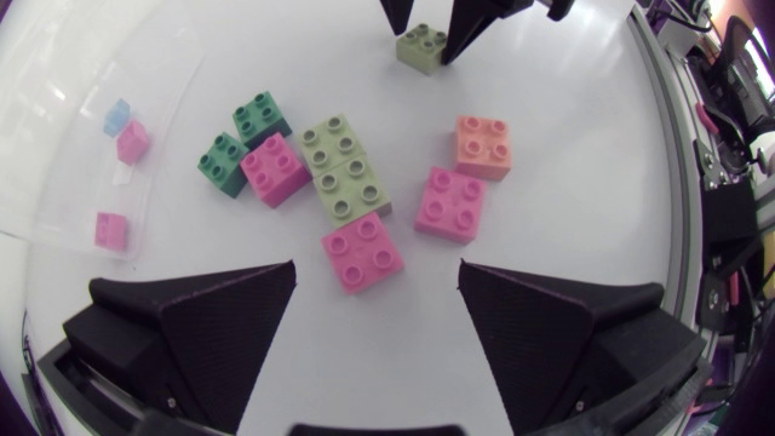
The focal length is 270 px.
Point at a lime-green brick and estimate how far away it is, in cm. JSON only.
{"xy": [351, 193], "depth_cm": 13.9}
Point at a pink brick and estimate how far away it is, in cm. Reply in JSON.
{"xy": [365, 258], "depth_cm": 12.8}
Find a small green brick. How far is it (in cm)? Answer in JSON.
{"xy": [219, 162], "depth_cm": 15.5}
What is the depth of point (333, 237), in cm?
13.0
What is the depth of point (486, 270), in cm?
8.4
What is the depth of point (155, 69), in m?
0.242
